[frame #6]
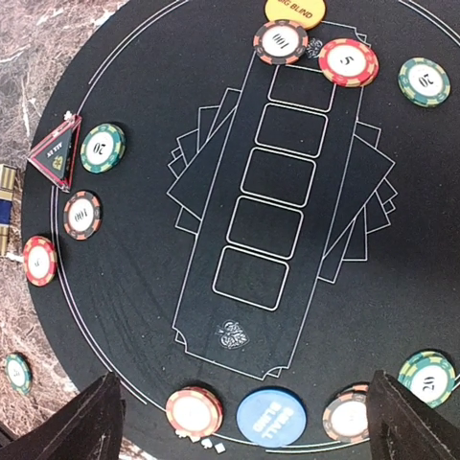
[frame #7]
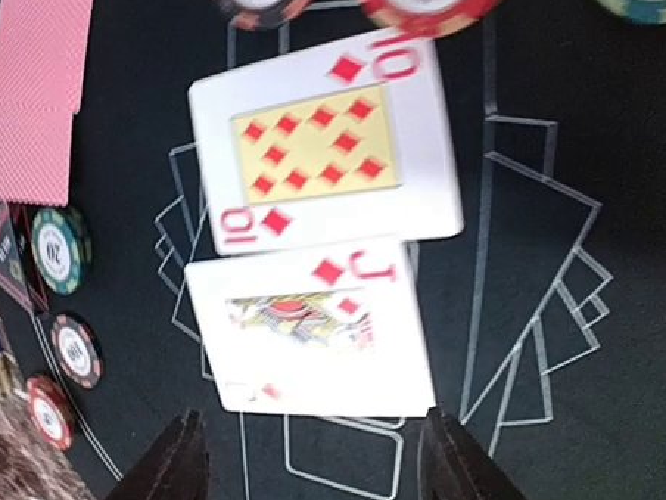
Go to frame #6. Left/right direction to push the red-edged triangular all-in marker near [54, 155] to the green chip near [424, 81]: right.
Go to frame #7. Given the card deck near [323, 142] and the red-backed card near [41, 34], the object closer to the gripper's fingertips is the card deck.
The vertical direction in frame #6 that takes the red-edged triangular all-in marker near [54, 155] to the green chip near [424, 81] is up.
